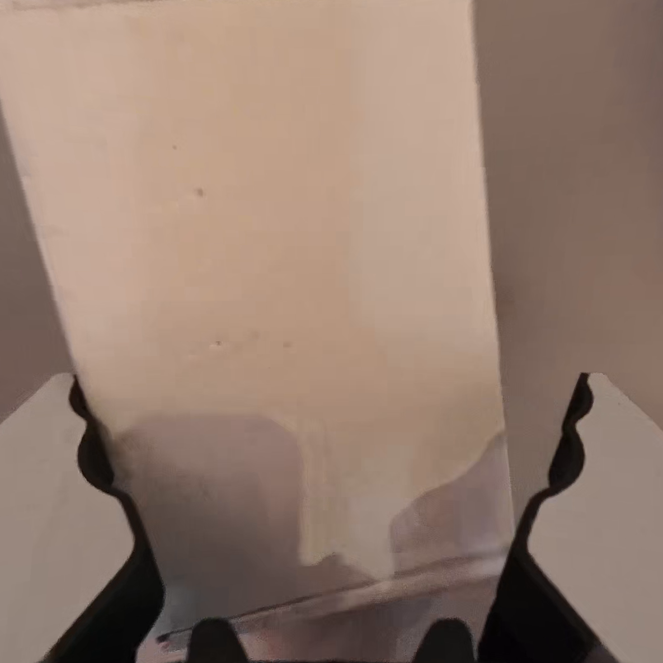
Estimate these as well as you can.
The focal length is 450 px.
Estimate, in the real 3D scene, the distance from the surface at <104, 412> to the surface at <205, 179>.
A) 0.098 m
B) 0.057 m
B
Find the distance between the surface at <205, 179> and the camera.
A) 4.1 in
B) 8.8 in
A
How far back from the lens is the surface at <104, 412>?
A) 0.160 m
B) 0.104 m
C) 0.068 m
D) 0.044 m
B
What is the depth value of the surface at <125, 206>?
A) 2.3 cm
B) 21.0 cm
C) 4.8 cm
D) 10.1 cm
D
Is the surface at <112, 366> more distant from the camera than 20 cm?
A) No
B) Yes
A
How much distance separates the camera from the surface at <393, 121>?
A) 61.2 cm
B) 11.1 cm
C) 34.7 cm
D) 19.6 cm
B
